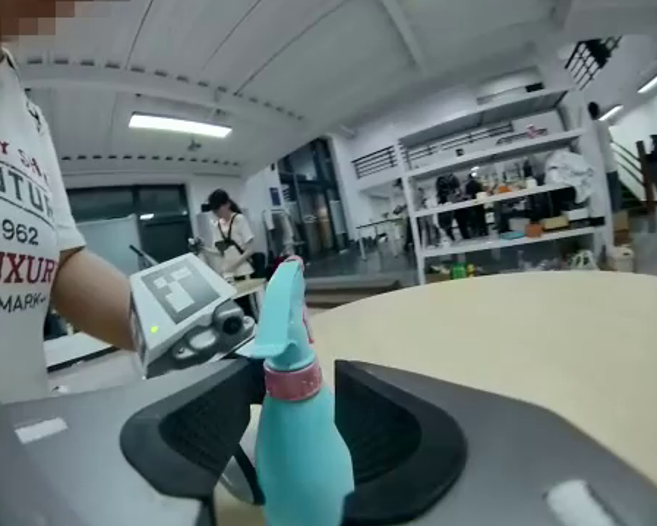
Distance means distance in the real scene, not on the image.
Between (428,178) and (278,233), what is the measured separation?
3120mm

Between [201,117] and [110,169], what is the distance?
5.582 ft

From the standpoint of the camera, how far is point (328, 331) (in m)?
0.51

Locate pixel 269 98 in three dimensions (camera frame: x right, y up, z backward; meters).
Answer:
(-0.687, 2.112, -2.343)

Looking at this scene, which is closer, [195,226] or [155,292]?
[155,292]

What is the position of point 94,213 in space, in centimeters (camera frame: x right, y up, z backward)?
(-363.2, 75.0, -225.1)

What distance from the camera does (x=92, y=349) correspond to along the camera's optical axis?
1.96 meters

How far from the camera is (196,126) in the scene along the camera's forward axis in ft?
6.22

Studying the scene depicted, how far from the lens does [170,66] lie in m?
1.26

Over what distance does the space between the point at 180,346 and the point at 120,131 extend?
332.9 centimetres

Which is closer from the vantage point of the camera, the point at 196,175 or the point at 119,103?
the point at 119,103

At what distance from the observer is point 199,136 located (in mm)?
2629

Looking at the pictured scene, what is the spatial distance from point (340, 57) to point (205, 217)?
2989 mm

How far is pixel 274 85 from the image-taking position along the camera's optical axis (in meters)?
2.12

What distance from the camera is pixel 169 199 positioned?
128.06 inches

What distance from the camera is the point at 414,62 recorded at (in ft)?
7.01

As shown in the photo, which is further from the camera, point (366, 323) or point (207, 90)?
point (207, 90)
